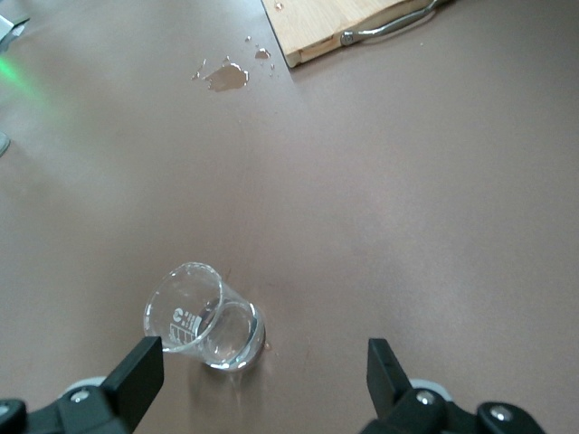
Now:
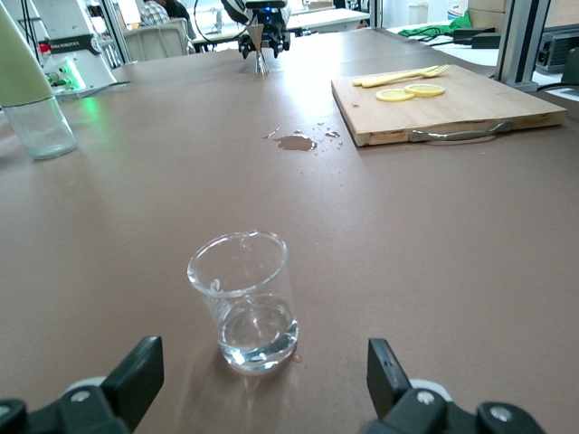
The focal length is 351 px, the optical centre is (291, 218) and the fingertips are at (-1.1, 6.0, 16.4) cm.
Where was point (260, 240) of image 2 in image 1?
[201, 266]
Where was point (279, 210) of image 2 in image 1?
[225, 180]
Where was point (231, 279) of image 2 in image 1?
[190, 306]
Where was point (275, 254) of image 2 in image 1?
[219, 276]
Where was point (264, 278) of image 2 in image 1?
[217, 298]
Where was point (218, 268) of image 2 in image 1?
[175, 302]
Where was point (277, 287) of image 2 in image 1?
[233, 299]
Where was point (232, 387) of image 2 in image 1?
[222, 384]
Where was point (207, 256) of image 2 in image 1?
[161, 294]
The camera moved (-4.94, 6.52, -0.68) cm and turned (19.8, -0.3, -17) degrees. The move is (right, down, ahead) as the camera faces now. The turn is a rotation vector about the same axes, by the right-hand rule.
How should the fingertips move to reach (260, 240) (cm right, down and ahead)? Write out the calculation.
Match in image 1: (201, 266)
Lens distortion: small
Corrected for the turn = (201, 266) rotated by (-19.8, 0.3, 17) degrees = (164, 366)
Parallax in y = 366 - 240 = 126 px
Pixels from centre = 366 - 218 = 148 px
Depth = (focal length × move down - pixels from centre × move ahead) / parallax = (351 × 6.52 - 148 × (-0.68)) / 126 = (2288.52 - (-100.64)) / 126 = 2389.16 / 126 = 19.0 cm
Right of the camera = (x - centre x) × depth / focal length = (260 - 291) × 19.0 / 351 = -1.7 cm
Down from the camera = (y - centre y) × depth / focal length = (240 - 218) × 19.0 / 351 = 1.2 cm
Offset = (right, down, depth) - fingertips = (-1.7, 1.2, 19.0) - (-1.1, 6.0, 16.4) = (-0.6, -4.8, 2.6) cm
Is that point where the fingertips would close? no
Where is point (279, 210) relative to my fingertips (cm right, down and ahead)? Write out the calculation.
Match in image 1: (225, 180)
Lens distortion: small
Corrected for the turn = (225, 180) rotated by (-19.8, 0.3, 17) degrees = (222, 283)
Parallax in y = 283 - 210 = 73 px
Pixels from centre = 283 - 218 = 65 px
Depth = (focal length × move down - pixels from centre × move ahead) / parallax = (351 × 6.52 - 65 × (-0.68)) / 73 = (2288.52 - (-44.2)) / 73 = 2332.72 / 73 = 32.0 cm
Right of the camera = (x - centre x) × depth / focal length = (279 - 291) × 32.0 / 351 = -1.1 cm
Down from the camera = (y - centre y) × depth / focal length = (210 - 218) × 32.0 / 351 = -0.7 cm
Offset = (right, down, depth) - fingertips = (-1.1, -0.7, 32.0) - (-1.1, 6.0, 16.4) = (0.0, -6.7, 15.6) cm
Is that point where the fingertips would close? no
